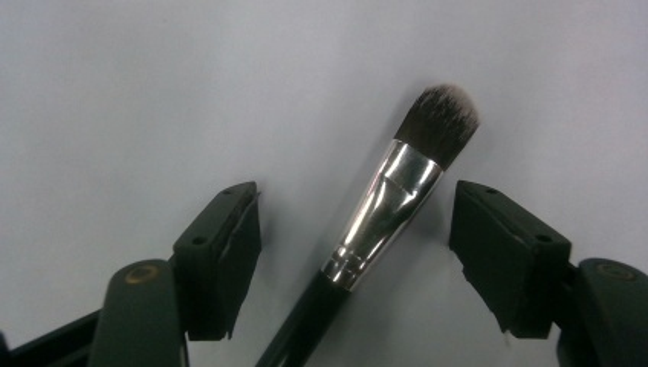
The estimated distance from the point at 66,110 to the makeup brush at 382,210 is 10.4 cm.
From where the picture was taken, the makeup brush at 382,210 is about 9.8 cm away.
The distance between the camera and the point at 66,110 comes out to 10.5 cm.
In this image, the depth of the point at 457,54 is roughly 11.1 cm.
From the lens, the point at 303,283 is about 10.7 cm away.
